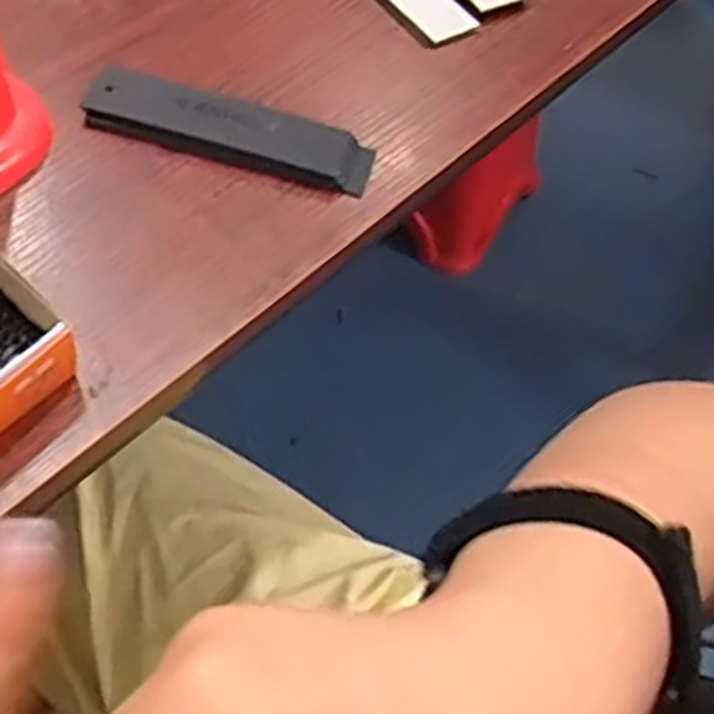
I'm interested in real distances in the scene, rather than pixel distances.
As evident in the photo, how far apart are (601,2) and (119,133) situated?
0.29 metres

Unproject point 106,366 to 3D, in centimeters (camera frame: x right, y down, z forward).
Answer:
(-9.9, 0.4, 38.4)

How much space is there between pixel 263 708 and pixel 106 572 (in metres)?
0.41

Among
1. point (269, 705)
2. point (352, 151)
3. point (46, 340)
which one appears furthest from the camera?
point (352, 151)

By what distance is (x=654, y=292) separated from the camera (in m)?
1.50

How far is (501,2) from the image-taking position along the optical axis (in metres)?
0.54

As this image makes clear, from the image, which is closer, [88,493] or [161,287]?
[161,287]

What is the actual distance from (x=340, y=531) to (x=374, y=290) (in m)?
0.81

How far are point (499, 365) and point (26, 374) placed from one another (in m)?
1.17

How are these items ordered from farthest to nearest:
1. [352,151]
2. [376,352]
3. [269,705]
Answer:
[376,352] → [352,151] → [269,705]

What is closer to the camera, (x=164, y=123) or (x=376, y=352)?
(x=164, y=123)

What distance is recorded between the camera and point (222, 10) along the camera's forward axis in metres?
0.53

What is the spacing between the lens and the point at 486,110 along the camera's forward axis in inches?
19.77

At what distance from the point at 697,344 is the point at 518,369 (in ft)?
0.88

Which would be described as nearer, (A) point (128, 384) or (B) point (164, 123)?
(A) point (128, 384)

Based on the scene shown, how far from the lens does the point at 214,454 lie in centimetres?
62.9

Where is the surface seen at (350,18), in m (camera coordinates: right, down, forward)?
(-0.004, -0.187, 0.534)

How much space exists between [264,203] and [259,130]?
3.9 cm

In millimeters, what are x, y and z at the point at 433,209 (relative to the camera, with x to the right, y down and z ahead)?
(102, -204, 1360)

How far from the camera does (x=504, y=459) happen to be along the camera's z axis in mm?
1518

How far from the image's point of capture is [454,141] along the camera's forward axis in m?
0.48

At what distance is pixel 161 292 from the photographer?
0.41 metres

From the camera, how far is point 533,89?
0.51 meters
